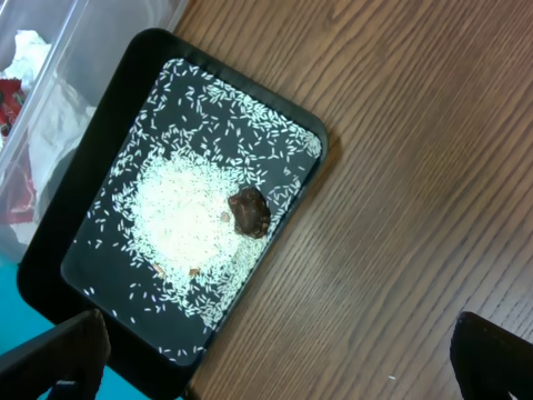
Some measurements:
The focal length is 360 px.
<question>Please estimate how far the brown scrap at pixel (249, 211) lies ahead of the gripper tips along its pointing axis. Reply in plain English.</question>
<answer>Projected onto the approach axis, the distance from the fingertips to the brown scrap at pixel (249, 211) comes to 0.20 m.</answer>
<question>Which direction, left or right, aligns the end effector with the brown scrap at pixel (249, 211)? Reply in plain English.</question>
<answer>Relative to my fingers, the brown scrap at pixel (249, 211) is on my left.</answer>
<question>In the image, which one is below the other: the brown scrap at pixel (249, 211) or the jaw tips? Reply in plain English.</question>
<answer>In the image, the jaw tips are below the brown scrap at pixel (249, 211).</answer>
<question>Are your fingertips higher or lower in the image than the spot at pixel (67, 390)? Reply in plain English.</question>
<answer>In the image, the fingertips appear higher than the spot at pixel (67, 390).</answer>
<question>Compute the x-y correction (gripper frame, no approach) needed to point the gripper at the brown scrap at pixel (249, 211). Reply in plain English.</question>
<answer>To line the gripper up with the brown scrap at pixel (249, 211) in its own frame, it should move 0.03 m to the left and 0.06 m down.</answer>
